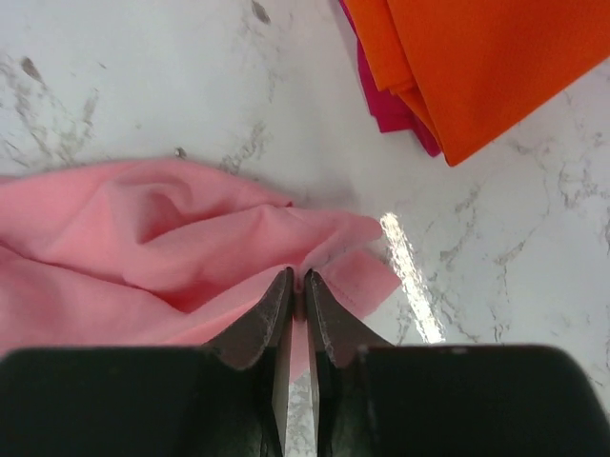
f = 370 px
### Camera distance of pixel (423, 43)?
It's roughly 13.3 centimetres from the lens.

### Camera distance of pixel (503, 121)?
It's roughly 13.8 centimetres from the lens.

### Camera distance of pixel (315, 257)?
It's roughly 16.7 centimetres from the lens.

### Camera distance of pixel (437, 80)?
It's roughly 13.6 centimetres from the lens.

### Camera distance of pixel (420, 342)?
It's roughly 19.1 centimetres from the lens.

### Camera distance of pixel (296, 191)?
It's roughly 19.0 centimetres from the lens.

